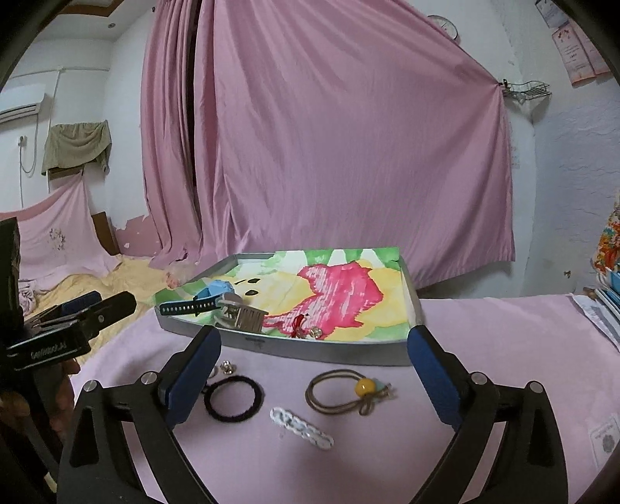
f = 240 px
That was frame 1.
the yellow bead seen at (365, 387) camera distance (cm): 17
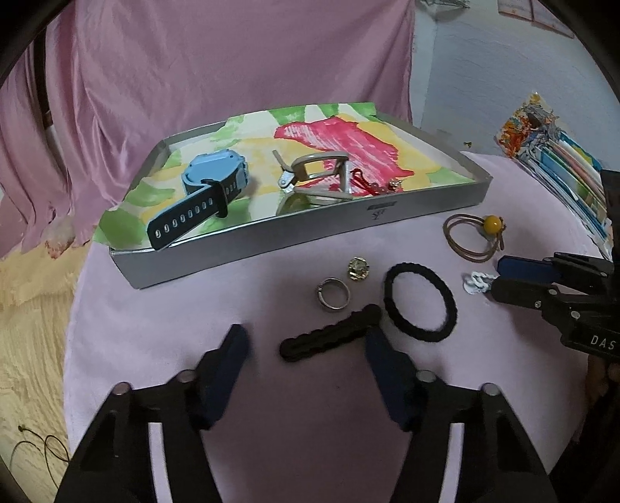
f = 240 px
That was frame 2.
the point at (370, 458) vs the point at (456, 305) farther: point at (456, 305)
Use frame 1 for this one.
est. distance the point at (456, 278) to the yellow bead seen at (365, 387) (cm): 113
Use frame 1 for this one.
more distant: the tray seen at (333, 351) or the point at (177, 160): point at (177, 160)
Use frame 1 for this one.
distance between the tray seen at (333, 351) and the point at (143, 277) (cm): 166
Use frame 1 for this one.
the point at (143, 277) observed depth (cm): 137
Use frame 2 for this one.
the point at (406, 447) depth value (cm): 8
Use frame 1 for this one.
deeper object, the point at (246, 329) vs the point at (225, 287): point at (225, 287)
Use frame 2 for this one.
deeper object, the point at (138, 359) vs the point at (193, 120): point at (193, 120)
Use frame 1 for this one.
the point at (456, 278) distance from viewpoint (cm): 106
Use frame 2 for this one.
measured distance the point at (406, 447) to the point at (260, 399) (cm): 8
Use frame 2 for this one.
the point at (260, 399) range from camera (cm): 10
